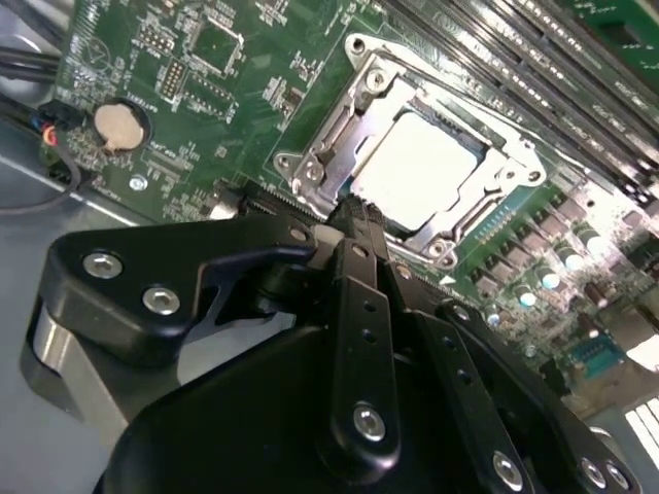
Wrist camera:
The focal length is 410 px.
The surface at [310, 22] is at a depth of 14.9 cm.
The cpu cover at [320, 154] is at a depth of 17.1 cm.
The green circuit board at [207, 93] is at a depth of 16.5 cm.
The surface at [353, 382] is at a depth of 6.9 cm.
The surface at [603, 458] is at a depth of 8.3 cm.
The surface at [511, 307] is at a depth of 21.9 cm.
